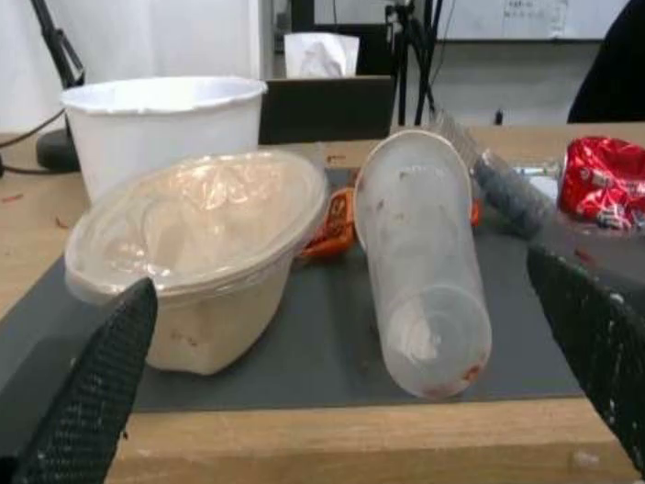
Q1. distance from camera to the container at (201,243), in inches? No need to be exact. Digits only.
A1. 12

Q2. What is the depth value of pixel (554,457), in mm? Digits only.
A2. 221

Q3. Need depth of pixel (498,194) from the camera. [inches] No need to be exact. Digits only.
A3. 17

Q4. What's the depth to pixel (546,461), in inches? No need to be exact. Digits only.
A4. 9

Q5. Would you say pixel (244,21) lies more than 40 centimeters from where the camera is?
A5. yes

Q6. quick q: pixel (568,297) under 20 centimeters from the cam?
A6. yes

